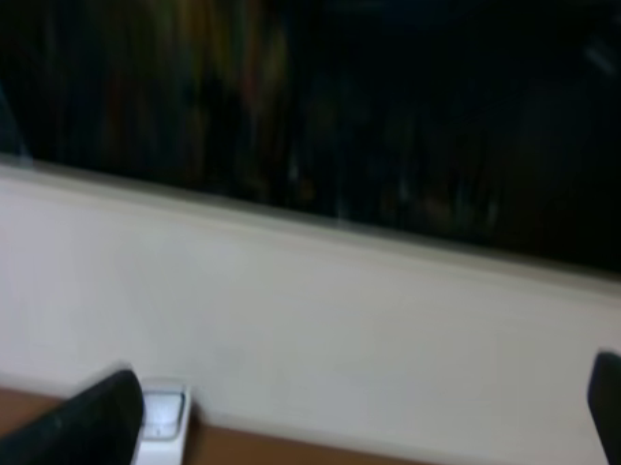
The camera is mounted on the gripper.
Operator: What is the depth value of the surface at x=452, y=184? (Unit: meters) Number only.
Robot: 0.677
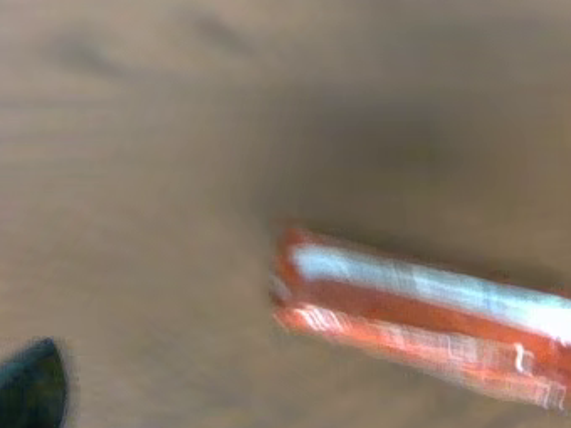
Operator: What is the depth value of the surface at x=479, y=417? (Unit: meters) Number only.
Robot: 0.248
